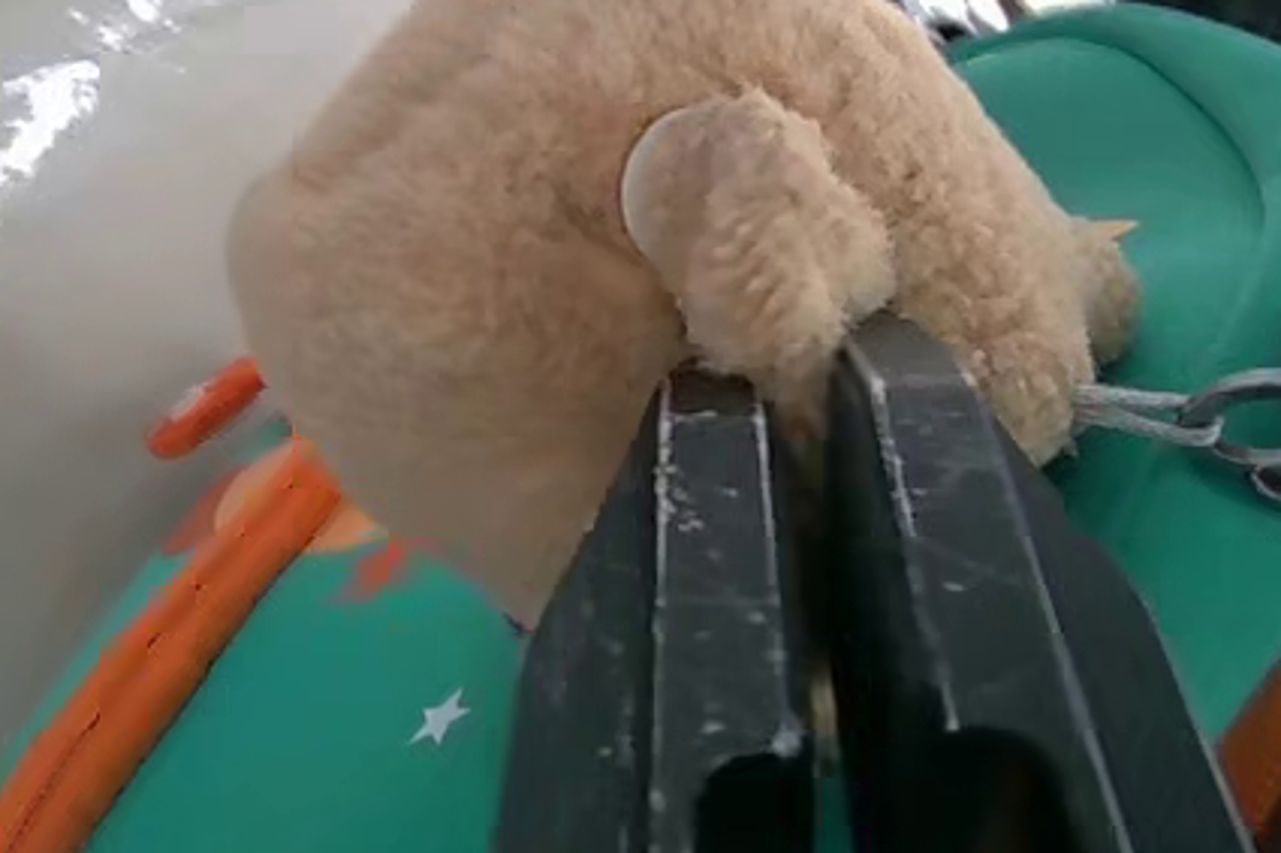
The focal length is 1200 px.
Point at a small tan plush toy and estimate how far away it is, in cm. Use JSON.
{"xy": [616, 218], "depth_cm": 10.1}
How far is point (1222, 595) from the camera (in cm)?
9.3
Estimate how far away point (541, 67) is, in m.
0.11
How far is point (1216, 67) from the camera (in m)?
0.16
